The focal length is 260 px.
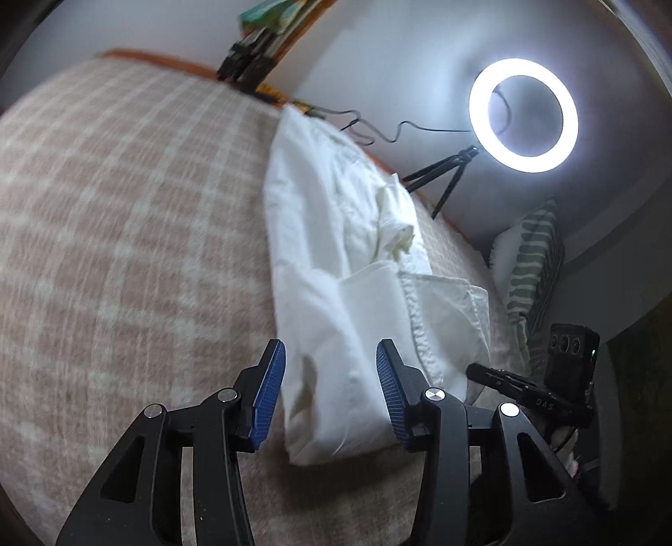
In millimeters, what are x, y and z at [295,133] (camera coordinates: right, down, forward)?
(-45, -176, 275)

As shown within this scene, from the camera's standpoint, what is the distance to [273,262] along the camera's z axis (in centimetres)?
18.3

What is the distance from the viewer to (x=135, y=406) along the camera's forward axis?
0.293 ft

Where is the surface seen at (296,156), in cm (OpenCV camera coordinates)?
(-3.8, -13.2, 25.6)

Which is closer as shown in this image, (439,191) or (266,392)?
(266,392)

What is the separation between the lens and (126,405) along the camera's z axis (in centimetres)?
8.6

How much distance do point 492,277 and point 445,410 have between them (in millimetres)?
927

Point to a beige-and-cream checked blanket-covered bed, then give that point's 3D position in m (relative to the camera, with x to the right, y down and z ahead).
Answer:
[126,235], at (-0.133, -0.028, 0.125)

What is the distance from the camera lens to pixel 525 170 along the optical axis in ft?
1.39

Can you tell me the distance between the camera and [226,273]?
6.53 inches

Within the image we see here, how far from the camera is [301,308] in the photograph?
16.3 centimetres

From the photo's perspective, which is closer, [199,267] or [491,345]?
[199,267]

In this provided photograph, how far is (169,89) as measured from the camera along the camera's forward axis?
21.4 cm

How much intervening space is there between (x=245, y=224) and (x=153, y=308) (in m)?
0.10

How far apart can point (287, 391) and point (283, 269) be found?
85 millimetres

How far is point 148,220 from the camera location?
0.461 ft

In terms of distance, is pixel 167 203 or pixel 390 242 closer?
pixel 167 203

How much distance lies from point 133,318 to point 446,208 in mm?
801
